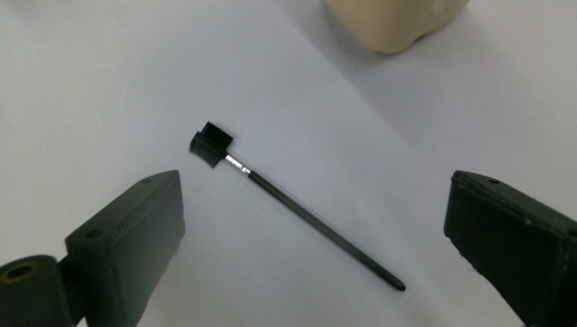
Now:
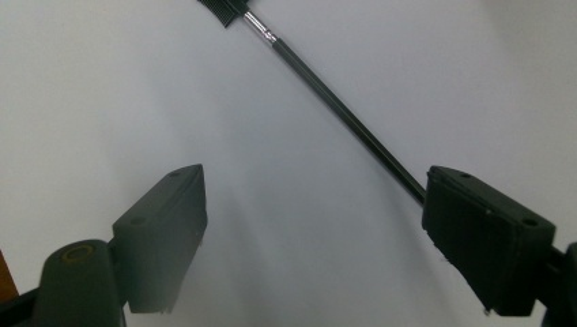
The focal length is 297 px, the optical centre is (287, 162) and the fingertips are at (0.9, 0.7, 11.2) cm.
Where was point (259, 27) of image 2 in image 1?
[236, 165]
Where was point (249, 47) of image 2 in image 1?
[231, 179]
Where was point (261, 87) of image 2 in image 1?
[244, 208]
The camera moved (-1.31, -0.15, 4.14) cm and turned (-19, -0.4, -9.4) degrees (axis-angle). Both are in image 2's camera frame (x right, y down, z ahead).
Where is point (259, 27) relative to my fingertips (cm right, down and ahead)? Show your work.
In image 1: (236, 165)
Lens distortion: small
Without the rotation = (236, 165) rotated by (19, 0.4, 9.4) degrees = (244, 55)
Shift in y = 55 - 27 = 28 px
Pixels from centre = 55 - 162 = -107 px
Depth = (focal length * move down - pixels from centre * move ahead) / shift = (297 * (-0.15) - (-107) * 4.14) / 28 = (-44.55 - (-442.98)) / 28 = 398.43 / 28 = 14.2 cm
Right of the camera = (x - centre x) * depth / focal length = (259 - 287) * 14.2 / 297 = -1.3 cm
Down from the camera = (y - centre y) * depth / focal length = (27 - 162) * 14.2 / 297 = -6.5 cm
Offset = (right, down, depth) - fingertips = (-1.3, -6.5, 14.2) - (0.9, 0.7, 11.2) = (-2.2, -7.2, 3.0) cm
Would closing now pinch that exact spot? no
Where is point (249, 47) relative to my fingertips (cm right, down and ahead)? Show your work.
In image 1: (231, 179)
Lens distortion: small
Without the rotation = (231, 179) rotated by (19, 0.4, 9.4) degrees = (237, 69)
Shift in y = 69 - 47 = 22 px
Pixels from centre = 69 - 162 = -93 px
Depth = (focal length * move down - pixels from centre * move ahead) / shift = (297 * (-0.15) - (-93) * 4.14) / 22 = (-44.55 - (-385.02)) / 22 = 340.47 / 22 = 15.5 cm
Right of the camera = (x - centre x) * depth / focal length = (249 - 287) * 15.5 / 297 = -2.0 cm
Down from the camera = (y - centre y) * depth / focal length = (47 - 162) * 15.5 / 297 = -6.0 cm
Offset = (right, down, depth) - fingertips = (-2.0, -6.0, 15.5) - (0.9, 0.7, 11.2) = (-2.9, -6.7, 4.3) cm
Would closing now pinch that exact spot? no
